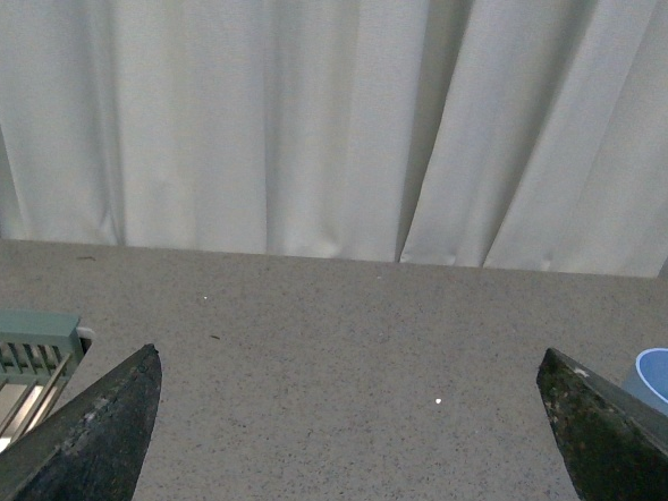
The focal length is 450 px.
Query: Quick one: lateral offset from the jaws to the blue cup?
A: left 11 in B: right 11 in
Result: B: right 11 in
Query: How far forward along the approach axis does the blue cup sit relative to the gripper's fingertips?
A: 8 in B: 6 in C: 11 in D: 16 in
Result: A: 8 in
